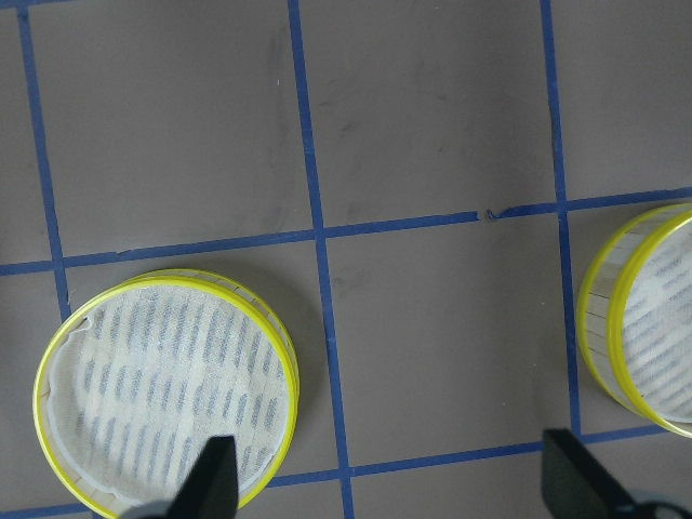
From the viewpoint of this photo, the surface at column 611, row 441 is 20 in away.
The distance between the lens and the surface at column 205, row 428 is 18 in.
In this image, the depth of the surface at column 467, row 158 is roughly 19 in.
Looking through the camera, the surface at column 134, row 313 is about 17 in away.
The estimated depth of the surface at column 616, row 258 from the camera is 18 in.
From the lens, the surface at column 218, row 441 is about 5 in away.
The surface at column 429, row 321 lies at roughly 19 in from the camera.
